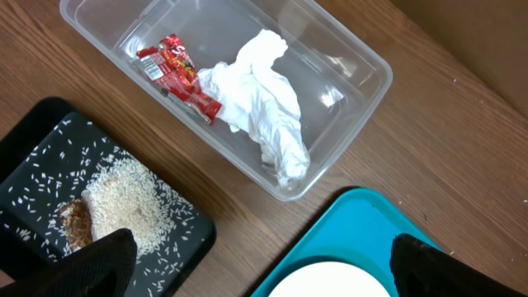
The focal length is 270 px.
To grab the red shiny wrapper, do I steer left or right? Tell me briefly. -> Left, judging by the image.
If you want to line up with the tray seen at <351, 236>, is it a left or a right move? Tell me briefly. -> It's right for the tray seen at <351, 236>.
How far does the arm still need to advance before the fingertips are even with the tray seen at <351, 236>? Report lengths in m. Tell me briefly. -> 0.208 meters in the pointing direction.
